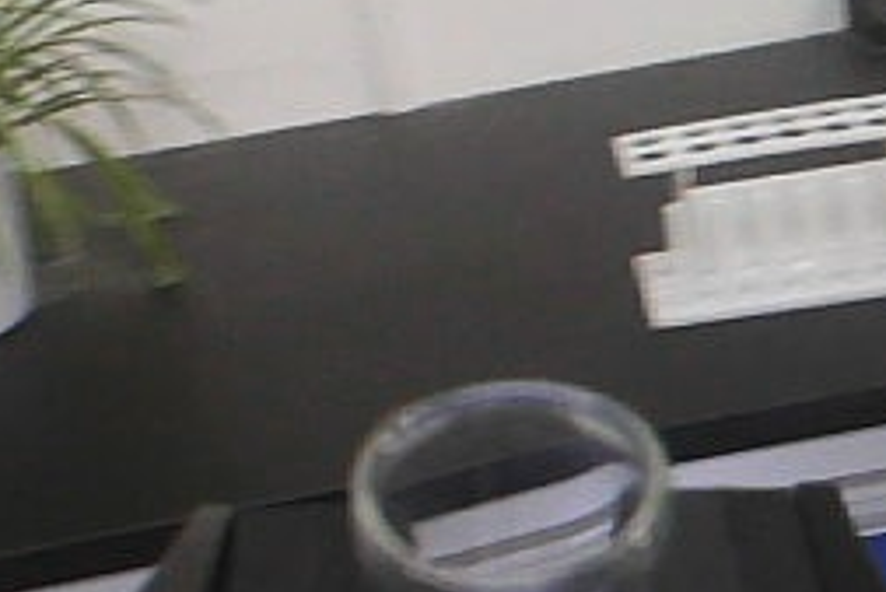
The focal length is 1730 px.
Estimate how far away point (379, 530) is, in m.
0.10
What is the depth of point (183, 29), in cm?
156.0
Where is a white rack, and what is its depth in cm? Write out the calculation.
Position in the image: (852, 229)
Edges: (797, 108), (826, 302)
Size in the image = sqrt((826 - 797)^2 + (302 - 108)^2) = 196 px
Actual size: about 12.3 cm
Distance from the camera = focal length * actual size / size in the image = 1730 * 12.3 / 196 = 108.6 cm
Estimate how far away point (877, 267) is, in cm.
106.3
